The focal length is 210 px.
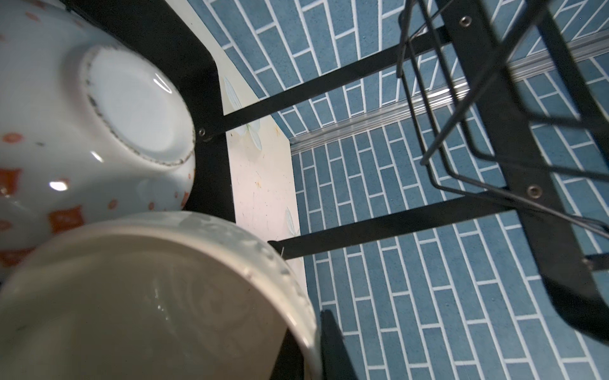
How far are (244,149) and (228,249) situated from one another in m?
0.298

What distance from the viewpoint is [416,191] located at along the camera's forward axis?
0.513 meters

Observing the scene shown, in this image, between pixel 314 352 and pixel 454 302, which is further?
pixel 454 302

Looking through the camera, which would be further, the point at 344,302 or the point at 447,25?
the point at 344,302

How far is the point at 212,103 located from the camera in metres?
0.175

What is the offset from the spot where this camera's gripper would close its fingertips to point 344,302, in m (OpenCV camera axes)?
(0.082, 0.175, 0.404)

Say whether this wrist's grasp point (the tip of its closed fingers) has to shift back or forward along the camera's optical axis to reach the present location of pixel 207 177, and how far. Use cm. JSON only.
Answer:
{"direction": "forward", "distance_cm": 7.1}

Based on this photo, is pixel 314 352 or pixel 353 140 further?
pixel 353 140

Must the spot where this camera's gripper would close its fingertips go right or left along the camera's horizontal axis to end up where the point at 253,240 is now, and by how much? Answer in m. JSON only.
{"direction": "left", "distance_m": 0.020}

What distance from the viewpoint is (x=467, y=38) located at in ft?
0.394

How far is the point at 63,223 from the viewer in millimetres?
74

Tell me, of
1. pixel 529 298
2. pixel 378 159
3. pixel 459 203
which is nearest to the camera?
pixel 459 203

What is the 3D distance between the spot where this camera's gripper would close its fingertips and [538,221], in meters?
0.115

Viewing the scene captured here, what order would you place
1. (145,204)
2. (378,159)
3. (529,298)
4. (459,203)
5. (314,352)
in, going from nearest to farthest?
(314,352) < (145,204) < (459,203) < (529,298) < (378,159)

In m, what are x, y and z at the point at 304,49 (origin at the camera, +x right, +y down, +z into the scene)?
(-0.010, -0.258, 0.396)

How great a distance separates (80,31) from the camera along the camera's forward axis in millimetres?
83

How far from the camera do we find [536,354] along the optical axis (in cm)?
37.5

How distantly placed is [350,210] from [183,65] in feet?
1.477

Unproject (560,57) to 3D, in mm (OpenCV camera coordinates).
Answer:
(128, -69, 110)

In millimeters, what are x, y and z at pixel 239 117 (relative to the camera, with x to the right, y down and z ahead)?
(-53, -57, 161)

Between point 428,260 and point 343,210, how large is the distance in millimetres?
214

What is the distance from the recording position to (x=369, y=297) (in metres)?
0.484

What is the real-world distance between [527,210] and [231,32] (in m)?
0.430

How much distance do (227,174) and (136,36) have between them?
10.7 centimetres

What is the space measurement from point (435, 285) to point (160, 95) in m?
0.529

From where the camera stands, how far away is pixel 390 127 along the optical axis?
577mm

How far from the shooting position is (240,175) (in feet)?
1.019
